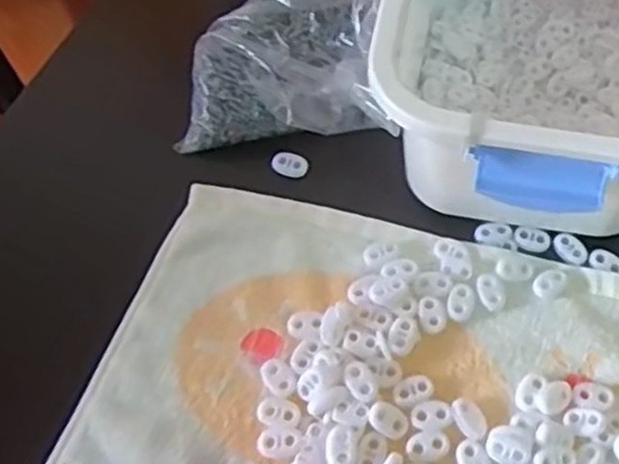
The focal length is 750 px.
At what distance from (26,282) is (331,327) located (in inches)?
9.62

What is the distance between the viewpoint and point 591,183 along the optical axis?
36.9 centimetres

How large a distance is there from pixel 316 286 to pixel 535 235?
5.36 inches

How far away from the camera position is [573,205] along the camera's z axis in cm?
37.9

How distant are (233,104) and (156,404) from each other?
0.614ft

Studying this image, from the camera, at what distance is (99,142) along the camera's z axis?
582 millimetres

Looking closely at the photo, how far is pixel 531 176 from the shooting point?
0.376m

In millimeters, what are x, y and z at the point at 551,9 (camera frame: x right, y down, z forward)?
(183, -169, 537)

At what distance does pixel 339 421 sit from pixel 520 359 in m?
0.105

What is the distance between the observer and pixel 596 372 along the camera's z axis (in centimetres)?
40.3

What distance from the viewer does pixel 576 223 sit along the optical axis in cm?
44.4

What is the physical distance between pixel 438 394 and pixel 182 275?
0.164m

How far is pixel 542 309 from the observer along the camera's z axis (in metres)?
0.422

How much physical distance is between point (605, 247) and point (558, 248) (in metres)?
0.030

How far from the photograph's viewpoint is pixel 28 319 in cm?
57.4

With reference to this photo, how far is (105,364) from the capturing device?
17.30 inches

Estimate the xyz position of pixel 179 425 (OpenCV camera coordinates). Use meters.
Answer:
(-0.064, 0.099, 0.416)

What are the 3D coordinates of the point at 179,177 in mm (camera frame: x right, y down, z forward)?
(-84, -38, 519)
